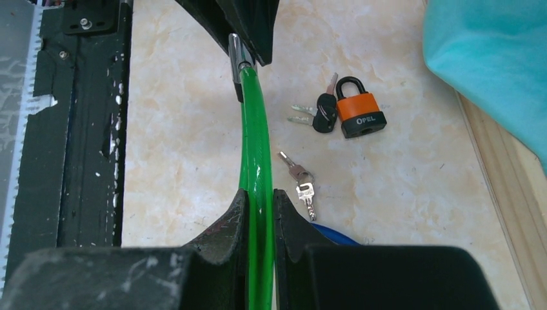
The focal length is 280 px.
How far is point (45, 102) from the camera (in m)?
0.34
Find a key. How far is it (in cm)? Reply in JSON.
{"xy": [304, 188], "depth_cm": 30.4}
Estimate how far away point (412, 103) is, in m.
0.33
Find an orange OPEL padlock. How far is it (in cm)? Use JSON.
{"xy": [361, 116], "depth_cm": 30.0}
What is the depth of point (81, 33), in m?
0.36
